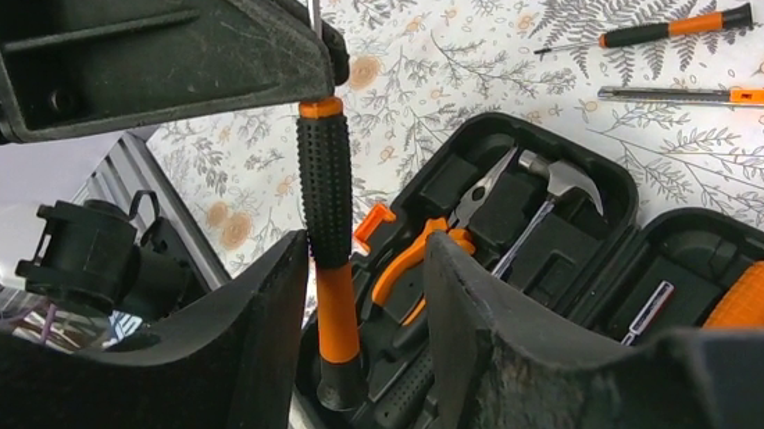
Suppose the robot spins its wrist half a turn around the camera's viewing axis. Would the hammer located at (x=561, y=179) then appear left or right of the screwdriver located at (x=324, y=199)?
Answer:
left
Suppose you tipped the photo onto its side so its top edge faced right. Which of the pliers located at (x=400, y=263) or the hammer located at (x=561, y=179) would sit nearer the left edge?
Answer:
the pliers
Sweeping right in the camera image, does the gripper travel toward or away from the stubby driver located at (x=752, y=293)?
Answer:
toward
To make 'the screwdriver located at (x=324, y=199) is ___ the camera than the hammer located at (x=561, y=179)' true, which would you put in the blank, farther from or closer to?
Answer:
closer to
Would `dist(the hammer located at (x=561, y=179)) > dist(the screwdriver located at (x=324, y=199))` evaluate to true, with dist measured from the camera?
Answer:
yes
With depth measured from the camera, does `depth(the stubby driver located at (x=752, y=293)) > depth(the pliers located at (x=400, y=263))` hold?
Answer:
no
